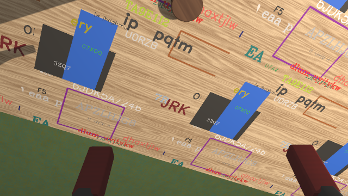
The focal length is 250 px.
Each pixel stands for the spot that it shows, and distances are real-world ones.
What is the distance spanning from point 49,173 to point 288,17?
1.847 meters

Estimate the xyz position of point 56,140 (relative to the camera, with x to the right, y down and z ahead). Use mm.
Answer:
(-737, 265, 1576)

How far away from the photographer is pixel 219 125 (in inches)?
17.89

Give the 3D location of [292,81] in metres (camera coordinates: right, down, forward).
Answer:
(0.192, -0.026, 0.407)

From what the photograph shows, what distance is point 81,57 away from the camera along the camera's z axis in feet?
1.214

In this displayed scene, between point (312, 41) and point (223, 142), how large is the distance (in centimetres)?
23.0

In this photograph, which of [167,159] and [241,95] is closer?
[241,95]

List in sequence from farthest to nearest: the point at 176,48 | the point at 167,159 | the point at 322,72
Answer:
the point at 167,159 → the point at 322,72 → the point at 176,48

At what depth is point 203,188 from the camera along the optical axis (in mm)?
1903

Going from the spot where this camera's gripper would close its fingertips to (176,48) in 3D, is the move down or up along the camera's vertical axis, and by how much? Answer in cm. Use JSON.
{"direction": "up", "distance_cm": 9.7}

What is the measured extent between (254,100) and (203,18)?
16.9 cm

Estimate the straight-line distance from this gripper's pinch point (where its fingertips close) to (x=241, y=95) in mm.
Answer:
321

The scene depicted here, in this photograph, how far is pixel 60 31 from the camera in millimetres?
347

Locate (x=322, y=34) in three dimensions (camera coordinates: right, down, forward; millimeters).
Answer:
(215, -92, 362)

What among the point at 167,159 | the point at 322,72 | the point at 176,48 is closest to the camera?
the point at 176,48

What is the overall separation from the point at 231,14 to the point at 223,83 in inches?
4.34

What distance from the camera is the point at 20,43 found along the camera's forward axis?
355 mm

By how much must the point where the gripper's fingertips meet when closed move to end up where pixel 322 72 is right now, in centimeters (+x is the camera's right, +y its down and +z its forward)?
(22.5, -6.5, 28.3)

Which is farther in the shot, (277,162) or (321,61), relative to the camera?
(277,162)

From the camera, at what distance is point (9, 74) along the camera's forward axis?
1.252 ft

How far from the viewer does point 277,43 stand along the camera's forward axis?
0.368 meters

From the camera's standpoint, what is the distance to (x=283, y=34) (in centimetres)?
36.0

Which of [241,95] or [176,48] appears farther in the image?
[241,95]

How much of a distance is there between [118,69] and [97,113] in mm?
96

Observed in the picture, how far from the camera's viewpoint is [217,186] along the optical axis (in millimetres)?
1894

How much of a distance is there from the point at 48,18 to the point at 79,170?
1.606 m
